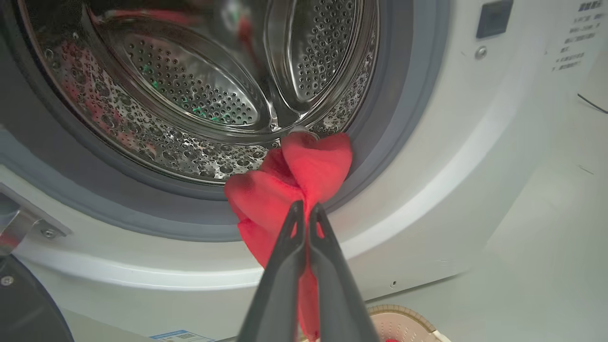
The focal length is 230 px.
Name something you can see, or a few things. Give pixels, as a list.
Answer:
- red fabric (294, 176)
- black washing machine door (23, 304)

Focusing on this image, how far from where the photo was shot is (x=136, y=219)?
0.699ft

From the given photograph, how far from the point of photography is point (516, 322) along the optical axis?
1.404 feet

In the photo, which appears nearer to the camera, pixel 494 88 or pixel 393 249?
pixel 494 88

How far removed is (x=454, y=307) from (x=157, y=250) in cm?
52.5

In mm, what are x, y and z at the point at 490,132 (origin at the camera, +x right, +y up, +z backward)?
(149, 39, -182)

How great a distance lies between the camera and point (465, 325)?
16.80 inches

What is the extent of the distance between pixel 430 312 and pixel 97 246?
53.2 cm

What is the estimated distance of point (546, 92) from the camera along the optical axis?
16.0cm

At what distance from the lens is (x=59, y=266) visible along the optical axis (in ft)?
0.69

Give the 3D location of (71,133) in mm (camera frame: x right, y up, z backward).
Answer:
(-205, 42, -195)

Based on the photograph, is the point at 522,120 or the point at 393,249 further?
the point at 393,249

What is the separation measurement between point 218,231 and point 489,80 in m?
0.26

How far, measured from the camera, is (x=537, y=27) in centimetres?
12.4

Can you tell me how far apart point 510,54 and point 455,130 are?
57mm

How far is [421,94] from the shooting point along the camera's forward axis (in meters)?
0.16

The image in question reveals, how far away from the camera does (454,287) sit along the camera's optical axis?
47.2 cm

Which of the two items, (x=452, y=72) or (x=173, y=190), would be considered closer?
(x=452, y=72)
